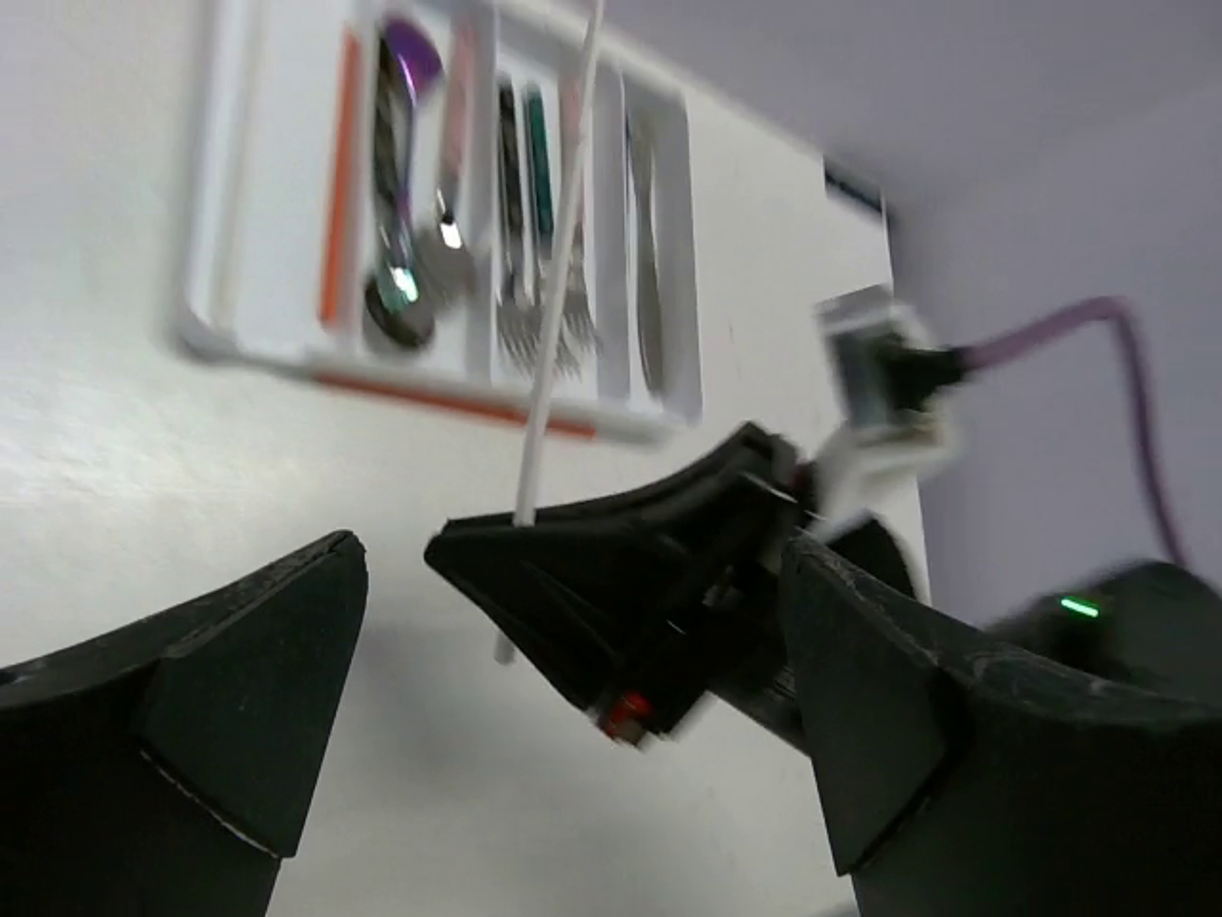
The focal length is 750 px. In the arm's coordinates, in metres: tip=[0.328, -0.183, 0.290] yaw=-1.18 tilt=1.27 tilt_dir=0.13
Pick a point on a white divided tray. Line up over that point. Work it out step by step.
White divided tray: pixel (281, 239)
Where the gripper would land: (215, 627)
Error right in the picture ≈ 0.001 m
Error up in the picture ≈ 0.204 m
Picture right, in the arm's axes = (cos(yaw), sin(yaw)) = (cos(-1.18), sin(-1.18)) = (0.381, -0.925)
Picture up, in the arm's axes = (-sin(yaw), cos(yaw)) = (0.925, 0.381)
Move = error right × picture right + error up × picture up = 0.001 × (0.381, -0.925) + 0.204 × (0.925, 0.381) = (0.189, 0.077) m
Target = tip + move = (0.328, -0.183) + (0.189, 0.077) = (0.517, -0.106) m
Length of the move = √(0.189² + 0.077²) = 0.204 m
Lined up already (within 0.02 m)? 0.204 ≥ 0.02, so no
